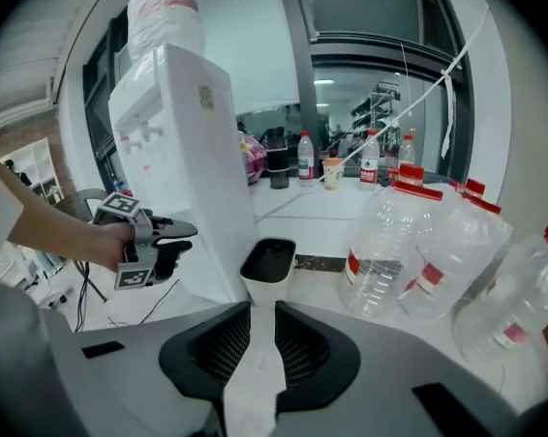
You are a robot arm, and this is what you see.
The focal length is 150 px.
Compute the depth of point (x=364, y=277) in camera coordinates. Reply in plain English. I'd say 386mm.
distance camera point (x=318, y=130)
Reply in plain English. Close to 632mm.
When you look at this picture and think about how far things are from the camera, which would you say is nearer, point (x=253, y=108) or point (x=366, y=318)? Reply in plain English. That's point (x=366, y=318).
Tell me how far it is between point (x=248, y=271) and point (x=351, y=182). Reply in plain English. Somewhere around 570mm.
